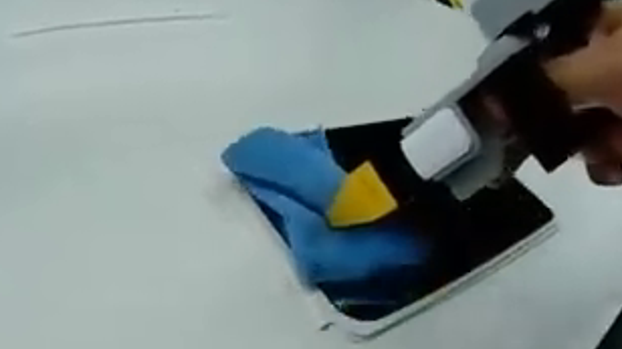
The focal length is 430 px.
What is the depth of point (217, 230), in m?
0.253
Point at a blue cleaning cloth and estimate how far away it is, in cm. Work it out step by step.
Position in the image: (291, 176)
Opposite edges: (246, 135), (380, 278)
Size in the image = √((380 - 246)² + (278 - 135)²) = 196 px
True size ≈ 11.3 cm
Depth = focal length × true size / size in the image = 430 × 11.3 / 196 = 24.8 cm
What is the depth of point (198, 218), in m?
0.260
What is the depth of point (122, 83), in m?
0.390
